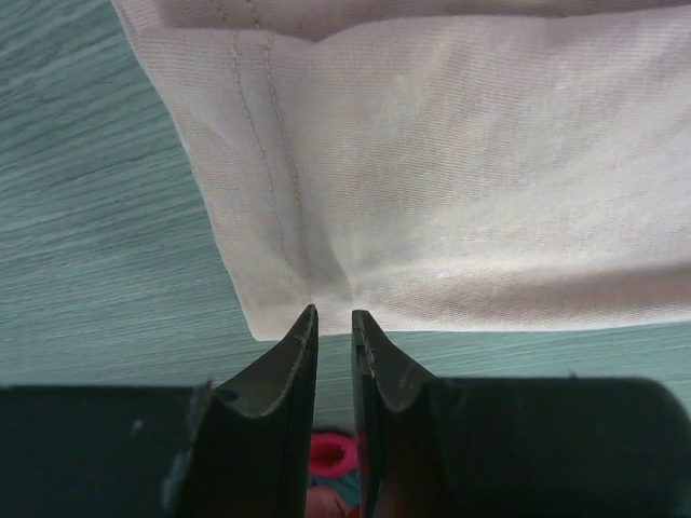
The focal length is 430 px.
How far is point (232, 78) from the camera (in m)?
0.094
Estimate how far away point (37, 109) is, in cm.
11.1
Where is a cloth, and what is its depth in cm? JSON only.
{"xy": [435, 164], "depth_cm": 10.9}
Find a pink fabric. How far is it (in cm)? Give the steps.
Pixel: (332, 450)
Edge pixels: (333, 433), (333, 477)
Size in the image = 477 - 433 = 44 px
Real size ≈ 2.6 cm
Distance = focal length * real size / size in the image = 430 * 2.6 / 44 = 25.4 cm
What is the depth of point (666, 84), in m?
0.095
